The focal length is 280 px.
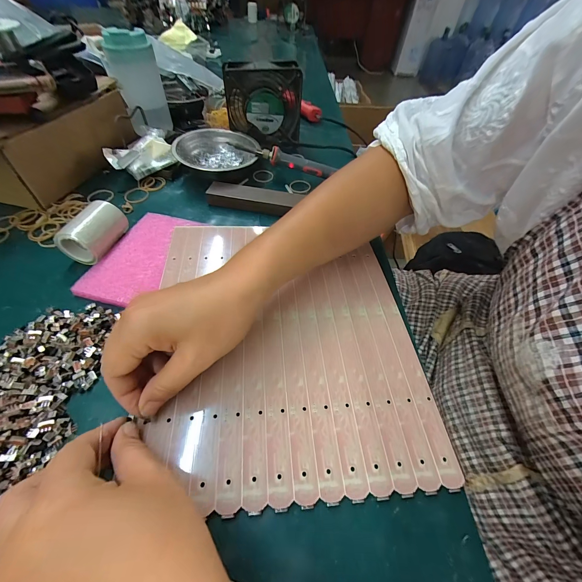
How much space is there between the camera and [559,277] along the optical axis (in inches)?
7.37

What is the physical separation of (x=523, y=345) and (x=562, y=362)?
0.084ft

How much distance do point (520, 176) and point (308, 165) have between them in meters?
0.269

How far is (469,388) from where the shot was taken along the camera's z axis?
27.7 centimetres

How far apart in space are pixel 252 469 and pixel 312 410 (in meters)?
0.059

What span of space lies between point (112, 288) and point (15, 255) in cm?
15.2

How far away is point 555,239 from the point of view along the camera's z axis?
19.8 centimetres

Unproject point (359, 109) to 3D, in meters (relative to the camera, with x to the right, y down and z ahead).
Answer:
(0.298, -0.797, 1.209)

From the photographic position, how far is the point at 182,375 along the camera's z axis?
0.616 ft

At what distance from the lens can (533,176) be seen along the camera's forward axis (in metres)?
0.212

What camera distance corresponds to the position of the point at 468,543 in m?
0.176

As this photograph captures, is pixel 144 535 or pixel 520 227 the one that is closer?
pixel 144 535

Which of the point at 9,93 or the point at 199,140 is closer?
the point at 9,93

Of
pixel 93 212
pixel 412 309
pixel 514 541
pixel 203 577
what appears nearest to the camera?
pixel 203 577

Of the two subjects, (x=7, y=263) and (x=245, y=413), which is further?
(x=7, y=263)

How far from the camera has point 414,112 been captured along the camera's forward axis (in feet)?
0.897

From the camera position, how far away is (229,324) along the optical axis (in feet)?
0.631

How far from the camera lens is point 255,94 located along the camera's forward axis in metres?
0.433

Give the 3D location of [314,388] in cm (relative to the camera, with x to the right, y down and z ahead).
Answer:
(1.9, 8.0, 22.7)

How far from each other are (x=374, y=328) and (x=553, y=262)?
0.138 metres

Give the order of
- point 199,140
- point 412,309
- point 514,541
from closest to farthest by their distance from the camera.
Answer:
point 514,541 → point 412,309 → point 199,140

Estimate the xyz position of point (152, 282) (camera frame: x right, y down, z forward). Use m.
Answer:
(-0.145, -0.009, 0.287)

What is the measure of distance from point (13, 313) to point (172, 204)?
21.9 cm
